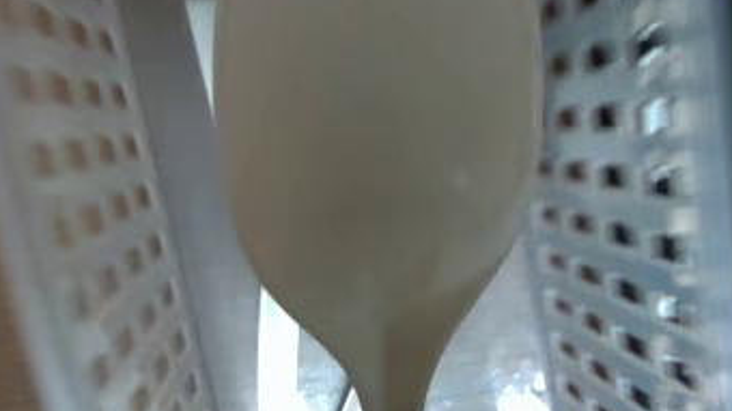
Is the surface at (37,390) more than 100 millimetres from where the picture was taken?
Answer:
yes
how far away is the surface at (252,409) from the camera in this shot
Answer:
approximately 209 millimetres
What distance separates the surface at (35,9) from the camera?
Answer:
approximately 190 millimetres
